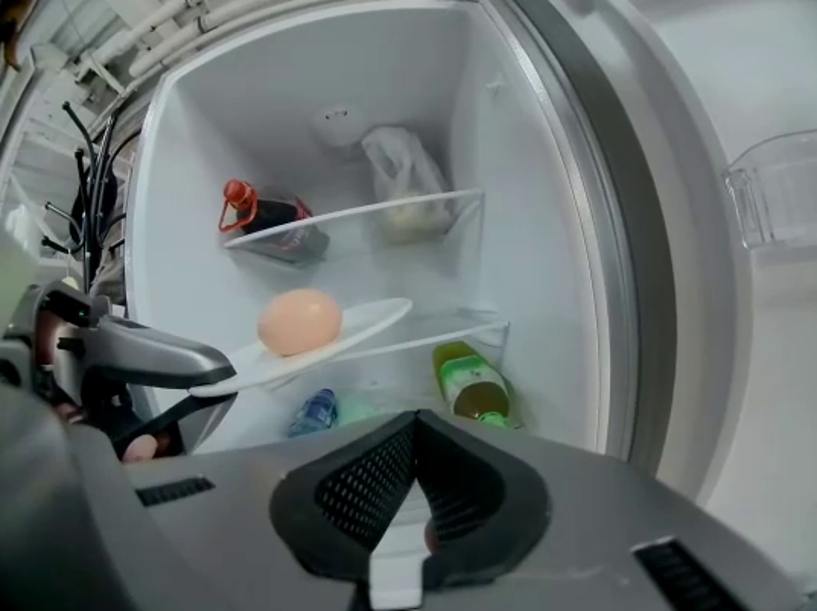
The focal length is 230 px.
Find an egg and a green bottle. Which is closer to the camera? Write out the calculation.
Egg: at (303, 319), depth ≈ 12.2 cm
Green bottle: at (472, 386), depth ≈ 31.2 cm
Comparison: 12.2 < 31.2
Closer: egg
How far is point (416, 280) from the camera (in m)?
0.594
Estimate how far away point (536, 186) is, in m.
0.204
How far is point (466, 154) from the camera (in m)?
0.333
